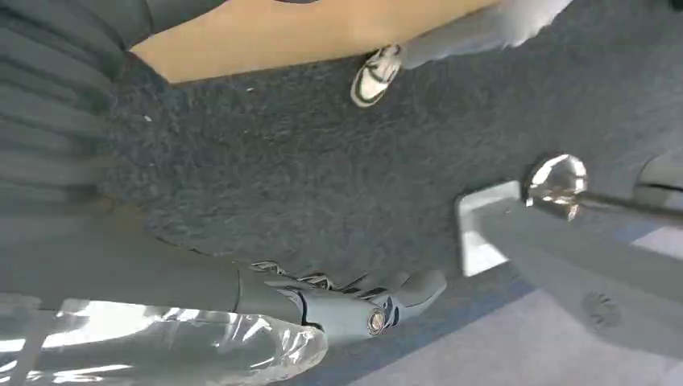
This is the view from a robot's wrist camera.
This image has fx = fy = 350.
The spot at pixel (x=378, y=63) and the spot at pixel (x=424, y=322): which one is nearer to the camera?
the spot at pixel (x=378, y=63)

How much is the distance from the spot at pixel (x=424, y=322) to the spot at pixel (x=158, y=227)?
95.6 centimetres

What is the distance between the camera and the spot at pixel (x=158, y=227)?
84.2 centimetres

